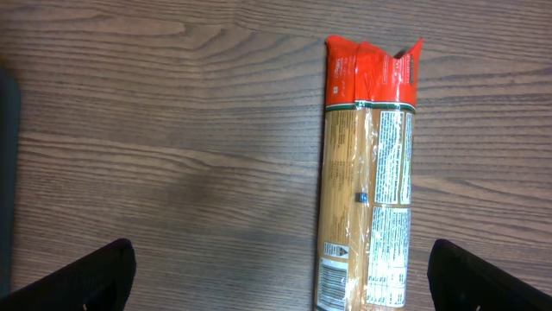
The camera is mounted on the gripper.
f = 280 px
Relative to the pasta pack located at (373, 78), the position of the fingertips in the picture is lower.
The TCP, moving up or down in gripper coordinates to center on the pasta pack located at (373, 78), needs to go 1.1 inches up.
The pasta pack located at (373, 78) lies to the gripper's right.
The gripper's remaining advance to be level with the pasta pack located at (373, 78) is 6.6 inches.
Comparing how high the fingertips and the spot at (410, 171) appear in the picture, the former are lower.
